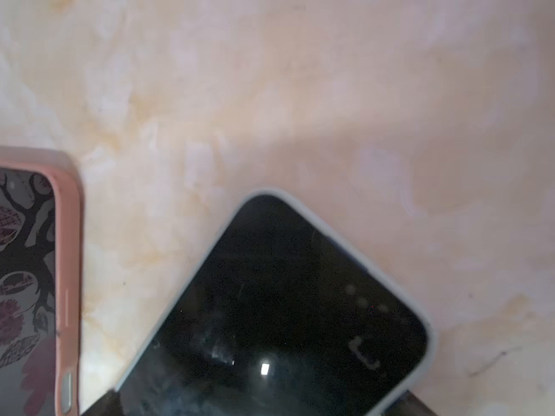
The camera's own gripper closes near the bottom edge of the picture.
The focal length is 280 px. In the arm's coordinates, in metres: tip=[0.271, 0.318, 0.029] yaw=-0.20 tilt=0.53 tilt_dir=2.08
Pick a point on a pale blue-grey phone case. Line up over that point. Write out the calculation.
Pale blue-grey phone case: at (272, 343)
Where the gripper would land: (257, 390)
Offset right in the picture ≈ 0.006 m
Offset up in the picture ≈ 0.017 m
Picture right, in the arm's axes = (cos(yaw), sin(yaw)) = (cos(-0.20), sin(-0.20)) = (0.980, -0.199)
Picture up, in the arm's axes = (-sin(yaw), cos(yaw)) = (0.199, 0.980)
Move = offset right × picture right + offset up × picture up = 0.006 × (0.980, -0.199) + 0.017 × (0.199, 0.980) = (0.009, 0.015) m
Target = tip + move = (0.271, 0.318) + (0.009, 0.015) = (0.280, 0.333) m
Length of the move = √(0.009² + 0.015²) = 0.017 m
Already lined up (within 0.02 m)? 0.017 < 0.02, so yes
